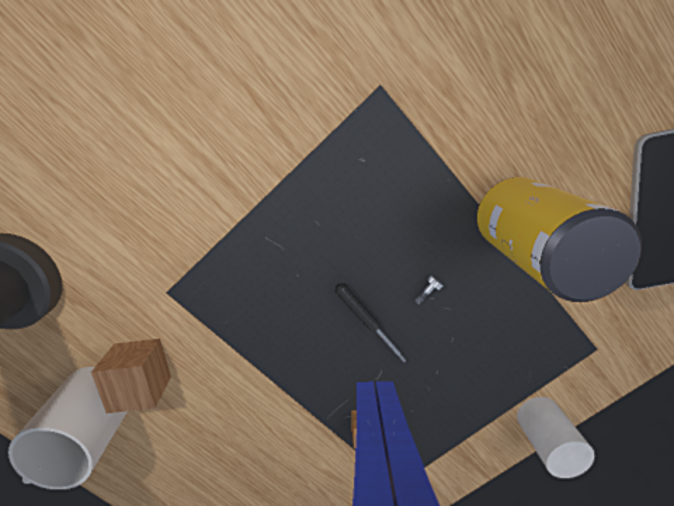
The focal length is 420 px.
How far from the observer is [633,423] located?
172.8 centimetres

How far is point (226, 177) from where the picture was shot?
0.37 m

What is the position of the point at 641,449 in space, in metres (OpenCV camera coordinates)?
(1.266, 0.818, 1.778)

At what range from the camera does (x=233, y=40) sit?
0.33 meters

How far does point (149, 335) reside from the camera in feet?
1.37

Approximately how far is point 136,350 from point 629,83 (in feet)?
1.65

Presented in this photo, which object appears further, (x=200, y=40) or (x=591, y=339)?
(x=591, y=339)

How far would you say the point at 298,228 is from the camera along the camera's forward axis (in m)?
0.38

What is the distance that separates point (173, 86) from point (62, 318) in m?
0.25

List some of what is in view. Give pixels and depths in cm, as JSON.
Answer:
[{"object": "mug", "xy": [59, 451], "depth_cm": 39.9}, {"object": "can", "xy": [560, 238], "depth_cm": 26.9}, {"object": "cube", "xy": [132, 375], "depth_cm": 37.7}, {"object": "bolt", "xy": [428, 288], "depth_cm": 40.2}, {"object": "cylinder", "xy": [555, 437], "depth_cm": 41.8}, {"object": "screwdriver", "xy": [362, 314], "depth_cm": 40.4}]

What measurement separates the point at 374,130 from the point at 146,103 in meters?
0.19

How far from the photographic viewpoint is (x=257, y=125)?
35.3 centimetres

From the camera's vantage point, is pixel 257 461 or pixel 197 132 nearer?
pixel 197 132

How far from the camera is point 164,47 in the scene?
329mm

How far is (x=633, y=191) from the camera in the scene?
0.39m

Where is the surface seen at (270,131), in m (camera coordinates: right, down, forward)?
(-0.058, -0.104, 0.355)

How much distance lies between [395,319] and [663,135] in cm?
28.4

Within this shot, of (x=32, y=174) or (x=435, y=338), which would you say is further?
(x=435, y=338)
